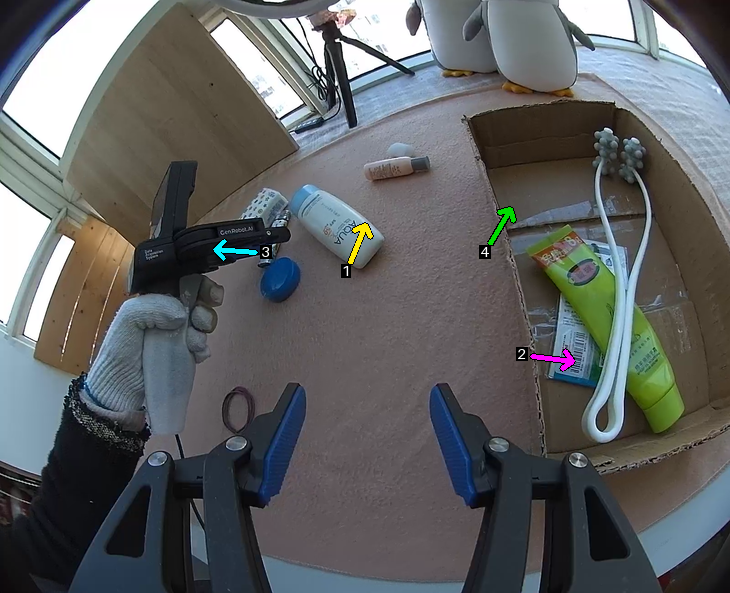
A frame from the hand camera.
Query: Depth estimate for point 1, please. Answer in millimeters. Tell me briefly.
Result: 246 mm.
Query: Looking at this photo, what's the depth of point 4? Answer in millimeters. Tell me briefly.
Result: Point 4 sits about 199 mm away.
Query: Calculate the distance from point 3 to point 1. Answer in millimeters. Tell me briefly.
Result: approx 134 mm
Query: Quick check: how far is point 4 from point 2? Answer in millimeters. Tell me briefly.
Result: Estimated: 131 mm.
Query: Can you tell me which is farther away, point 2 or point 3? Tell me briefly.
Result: Point 3 is the more distant one.
